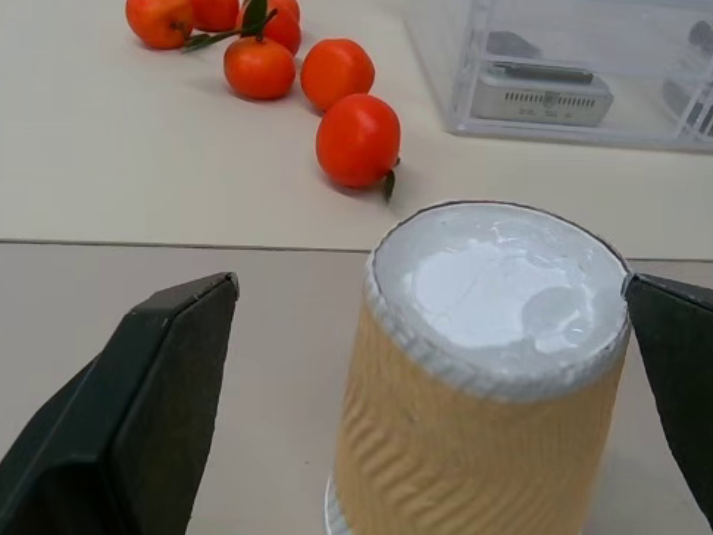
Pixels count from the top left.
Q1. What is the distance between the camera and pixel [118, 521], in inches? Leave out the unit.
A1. 2.5

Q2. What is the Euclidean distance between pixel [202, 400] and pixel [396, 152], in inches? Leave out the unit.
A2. 8.4

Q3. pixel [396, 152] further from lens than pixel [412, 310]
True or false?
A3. true

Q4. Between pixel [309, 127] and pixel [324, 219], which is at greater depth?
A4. pixel [309, 127]

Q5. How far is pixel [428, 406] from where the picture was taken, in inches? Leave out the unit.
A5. 4.1

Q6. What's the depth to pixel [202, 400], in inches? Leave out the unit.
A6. 3.3

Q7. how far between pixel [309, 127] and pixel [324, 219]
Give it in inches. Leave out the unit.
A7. 3.5

